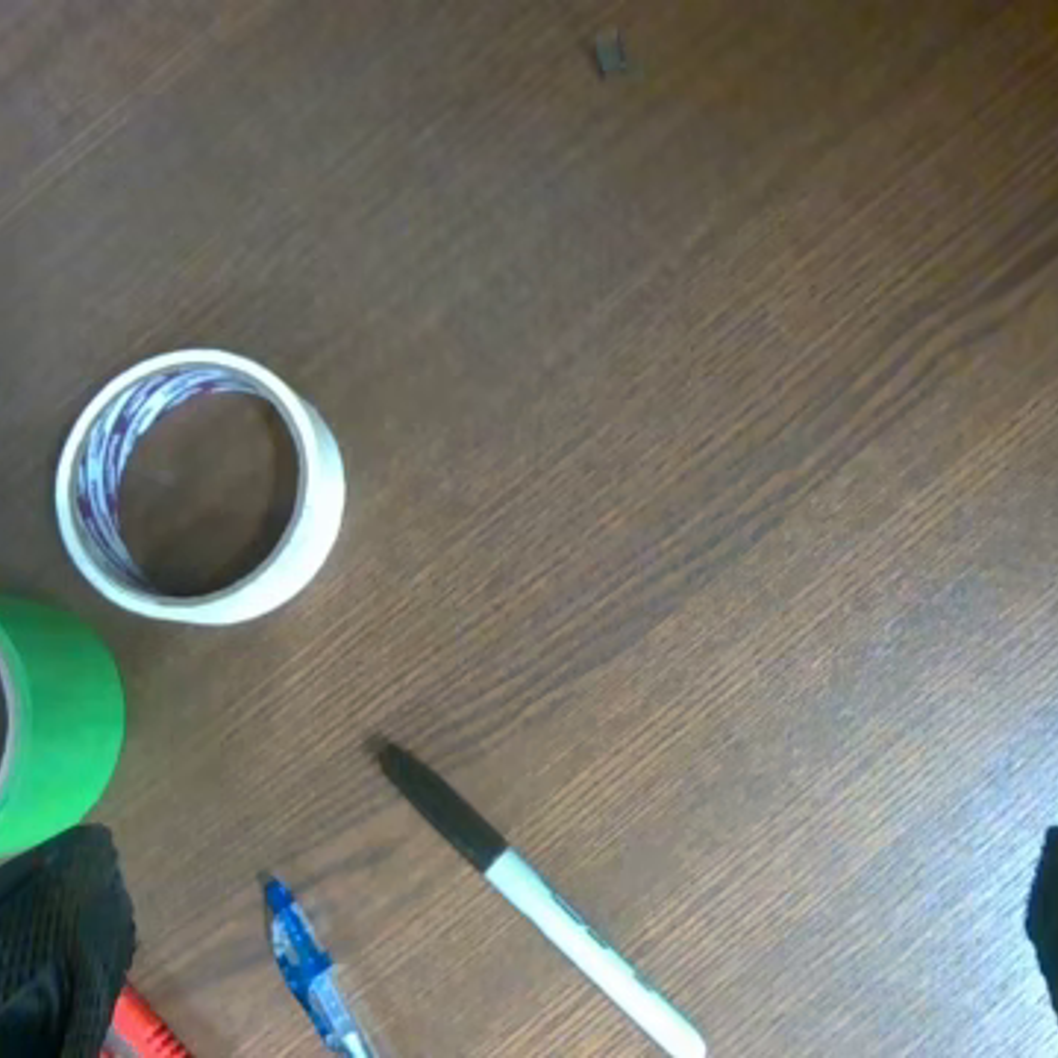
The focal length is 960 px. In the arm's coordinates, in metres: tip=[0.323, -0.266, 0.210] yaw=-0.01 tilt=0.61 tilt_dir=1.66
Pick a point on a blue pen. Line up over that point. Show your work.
Blue pen: pixel (307, 965)
Spot straight below the gripper: (636, 752)
Gap right in the picture ≈ -0.103 m
Gap up in the picture ≈ -0.067 m
Picture right, in the arm's axes = (cos(yaw), sin(yaw)) = (cos(-0.01), sin(-0.01)) = (1.000, -0.010)
Picture up, in the arm's axes = (-sin(yaw), cos(yaw)) = (0.010, 1.000)
Move = gap right × picture right + gap up × picture up = -0.103 × (1.000, -0.010) + (-0.067) × (0.010, 1.000) = (-0.104, -0.066) m
Target = tip + move = (0.323, -0.266) + (-0.104, -0.066) = (0.219, -0.332) m
Length of the move = √((-0.104)² + (-0.066)²) = 0.123 m
Already lined up (within 0.02 m)? 0.123 ≥ 0.02, so no
